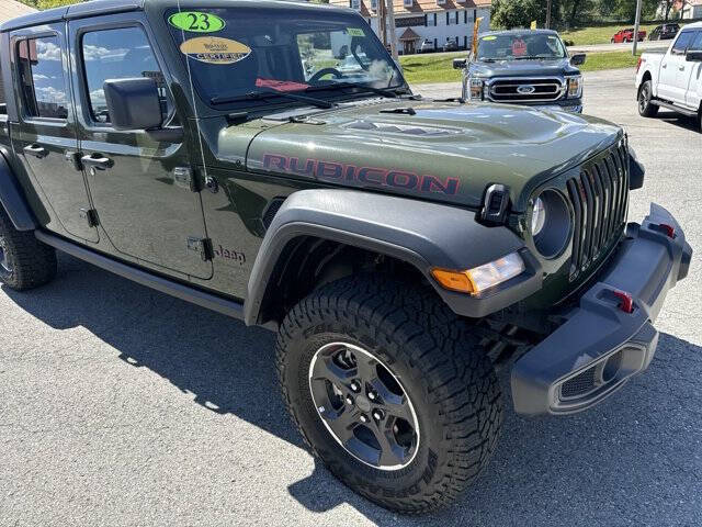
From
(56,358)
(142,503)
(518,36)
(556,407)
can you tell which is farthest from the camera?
(518,36)

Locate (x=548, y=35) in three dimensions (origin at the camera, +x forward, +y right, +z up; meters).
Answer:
(10.05, 3.43, 3.94)

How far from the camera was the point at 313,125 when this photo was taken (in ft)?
8.61

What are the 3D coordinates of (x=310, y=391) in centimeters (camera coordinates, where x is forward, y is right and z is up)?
(242, -17, -53)

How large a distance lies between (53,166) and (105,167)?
0.77m

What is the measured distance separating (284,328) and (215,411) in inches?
37.3

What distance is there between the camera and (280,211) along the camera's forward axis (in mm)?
2283

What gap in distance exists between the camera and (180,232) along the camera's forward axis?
9.73ft

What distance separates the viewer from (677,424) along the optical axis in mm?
2715

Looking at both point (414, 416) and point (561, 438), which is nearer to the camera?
point (414, 416)

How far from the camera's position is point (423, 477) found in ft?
7.01

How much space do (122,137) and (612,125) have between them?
8.18ft

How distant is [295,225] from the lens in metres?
2.17

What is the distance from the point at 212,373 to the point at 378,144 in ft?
5.96

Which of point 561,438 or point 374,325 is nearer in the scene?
point 374,325

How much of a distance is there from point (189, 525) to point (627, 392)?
7.21 feet

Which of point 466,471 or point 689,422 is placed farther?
point 689,422

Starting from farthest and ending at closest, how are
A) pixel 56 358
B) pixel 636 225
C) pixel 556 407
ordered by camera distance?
pixel 56 358, pixel 636 225, pixel 556 407

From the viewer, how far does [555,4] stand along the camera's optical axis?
6191 cm

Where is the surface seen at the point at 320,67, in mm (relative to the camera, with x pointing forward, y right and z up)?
(3318, -172, 1119)

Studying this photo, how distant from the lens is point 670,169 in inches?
283

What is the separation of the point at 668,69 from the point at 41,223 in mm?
10152

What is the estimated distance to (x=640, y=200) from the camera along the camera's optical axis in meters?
5.95
